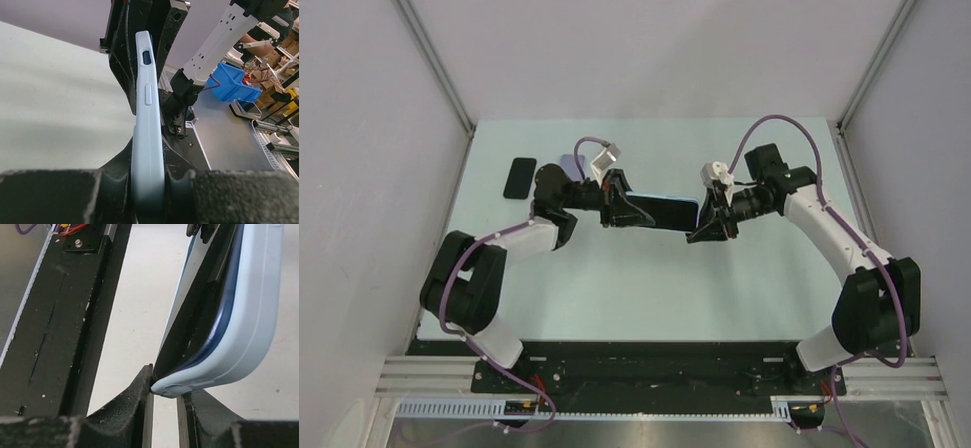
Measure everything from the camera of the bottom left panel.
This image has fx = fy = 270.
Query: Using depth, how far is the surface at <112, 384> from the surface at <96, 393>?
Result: 26 mm
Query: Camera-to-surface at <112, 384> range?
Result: 377 mm
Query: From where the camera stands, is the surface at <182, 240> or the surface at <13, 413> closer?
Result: the surface at <13, 413>
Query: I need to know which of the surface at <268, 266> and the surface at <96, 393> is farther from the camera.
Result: the surface at <96, 393>
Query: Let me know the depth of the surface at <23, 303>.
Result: 476 mm
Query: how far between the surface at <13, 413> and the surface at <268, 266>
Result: 418 mm
